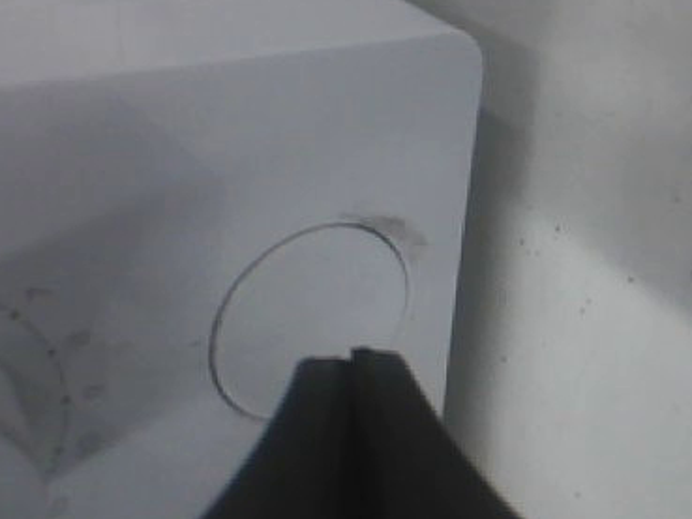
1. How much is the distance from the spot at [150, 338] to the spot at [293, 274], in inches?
0.9 in.
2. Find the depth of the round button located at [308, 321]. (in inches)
5.7 in.
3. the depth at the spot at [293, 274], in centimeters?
13.9 cm.
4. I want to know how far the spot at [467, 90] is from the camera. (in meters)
0.142 m.
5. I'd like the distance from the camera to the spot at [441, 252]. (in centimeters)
15.2 cm.
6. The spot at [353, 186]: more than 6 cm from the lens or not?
Yes.
